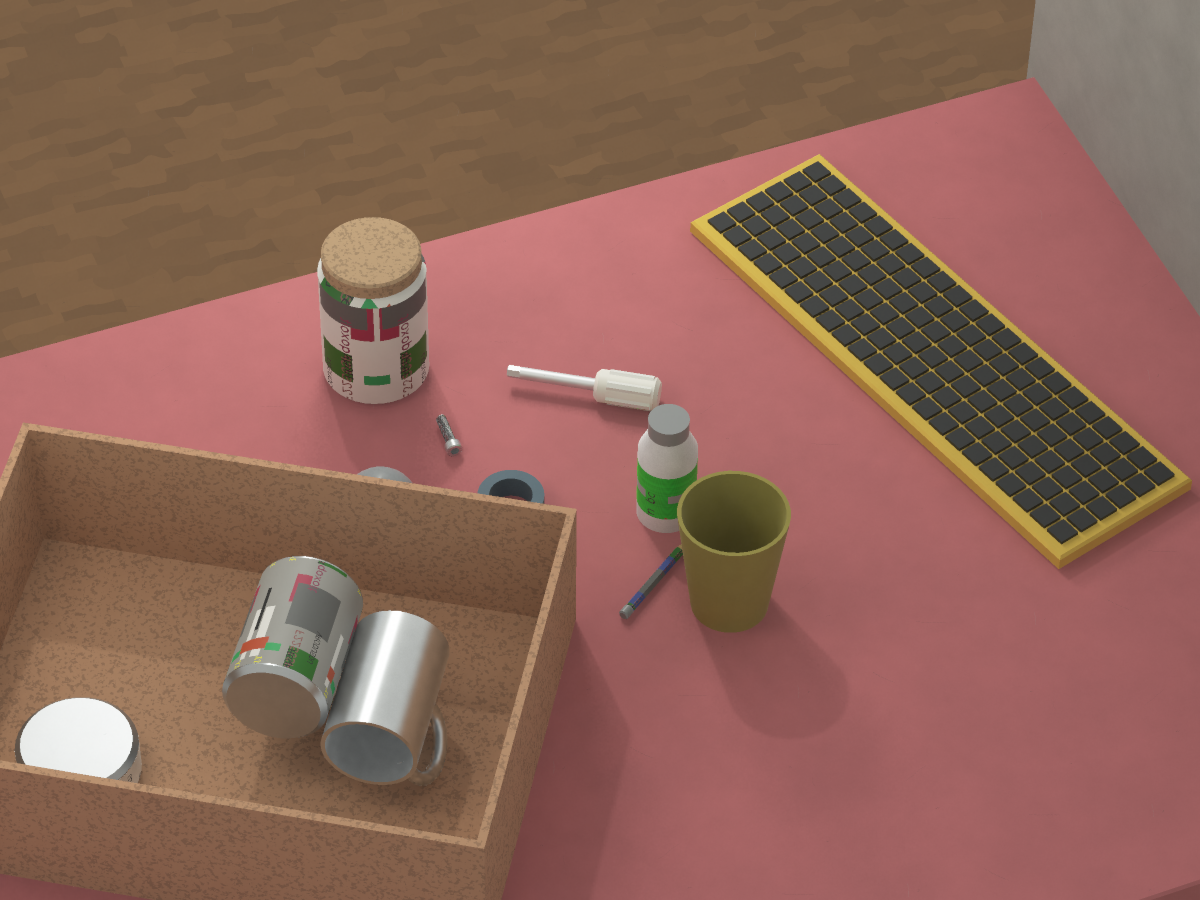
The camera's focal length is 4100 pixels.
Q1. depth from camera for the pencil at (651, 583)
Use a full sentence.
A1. The z-distance from the camera to the pencil at (651, 583) is 9.7ft.

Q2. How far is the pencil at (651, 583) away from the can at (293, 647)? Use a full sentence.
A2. distance from the pencil at (651, 583) to the can at (293, 647) is roughly 1.0ft

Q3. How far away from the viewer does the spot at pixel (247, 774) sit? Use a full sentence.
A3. The distance between the lens and the spot at pixel (247, 774) is 9.3ft.

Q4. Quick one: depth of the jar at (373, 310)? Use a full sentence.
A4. Seen from the camera, the jar at (373, 310) lies at a depth of 9.8ft.

